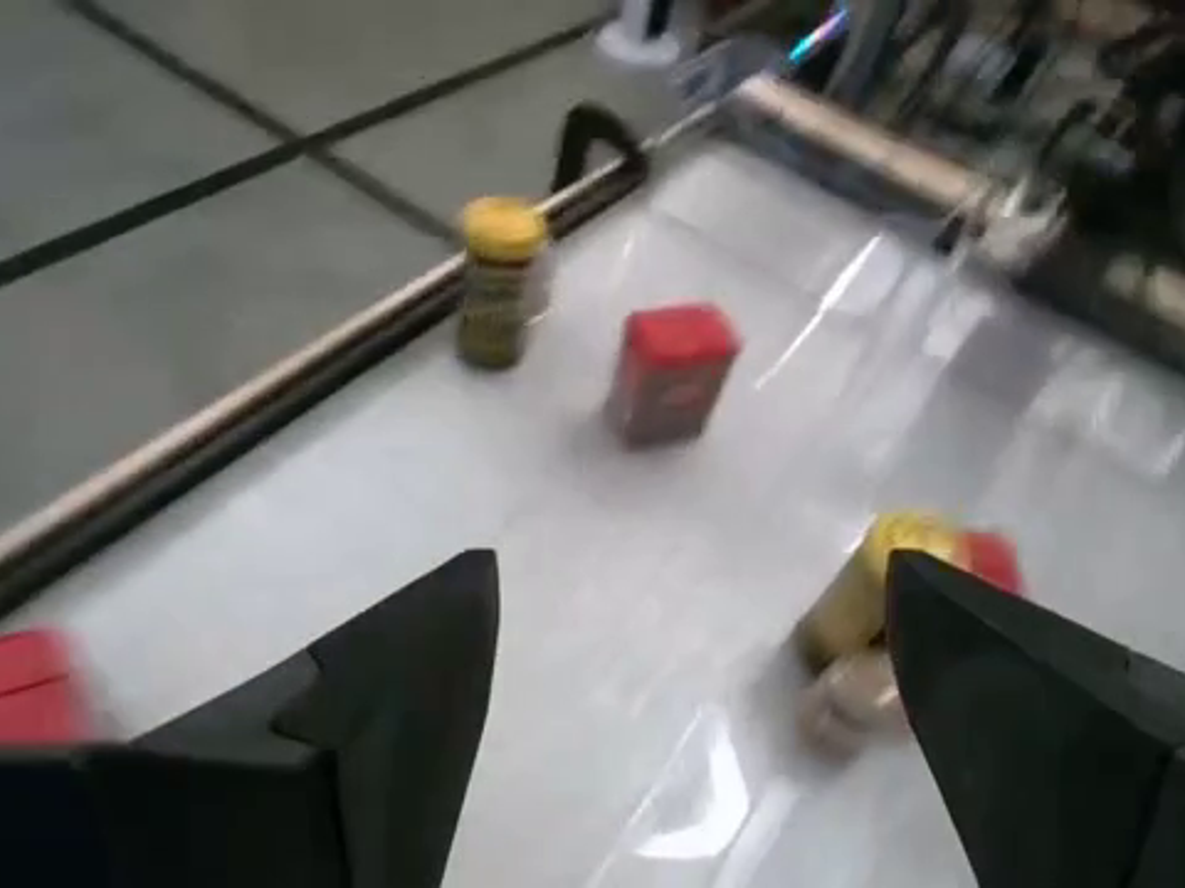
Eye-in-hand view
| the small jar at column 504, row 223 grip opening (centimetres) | 5.2 |
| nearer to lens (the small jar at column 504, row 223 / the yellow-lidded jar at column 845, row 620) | yellow-lidded jar |
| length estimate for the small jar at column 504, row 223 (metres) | 0.112 |
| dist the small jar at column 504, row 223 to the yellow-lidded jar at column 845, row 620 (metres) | 0.293 |
